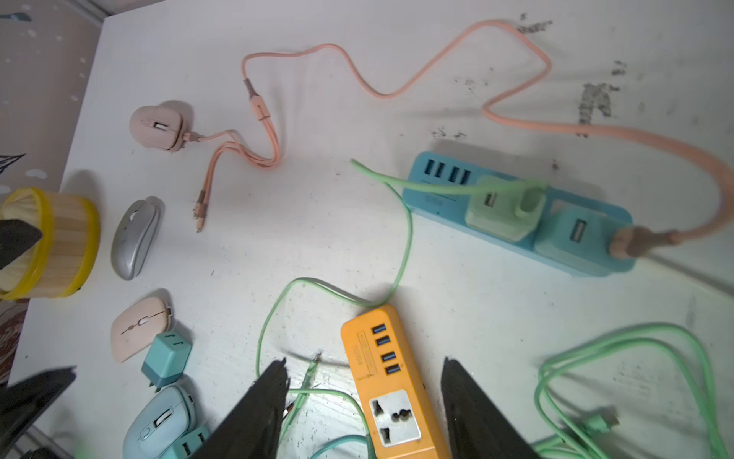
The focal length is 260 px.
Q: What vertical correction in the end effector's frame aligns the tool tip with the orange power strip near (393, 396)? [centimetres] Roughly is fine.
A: Down by 12 centimetres.
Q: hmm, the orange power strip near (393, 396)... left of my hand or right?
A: Right.
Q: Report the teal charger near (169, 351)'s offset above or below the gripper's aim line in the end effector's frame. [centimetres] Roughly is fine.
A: Down by 17 centimetres.
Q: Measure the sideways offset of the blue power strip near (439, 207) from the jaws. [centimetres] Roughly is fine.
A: Right by 6 centimetres.
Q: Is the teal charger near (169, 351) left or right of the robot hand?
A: Left.
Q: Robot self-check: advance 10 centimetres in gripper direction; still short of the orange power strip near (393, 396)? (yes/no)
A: No.
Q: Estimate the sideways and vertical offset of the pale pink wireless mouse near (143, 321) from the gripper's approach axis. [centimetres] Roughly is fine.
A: Left by 29 centimetres, down by 16 centimetres.
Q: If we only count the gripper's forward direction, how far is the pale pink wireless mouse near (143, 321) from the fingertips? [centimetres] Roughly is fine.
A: 18 centimetres.
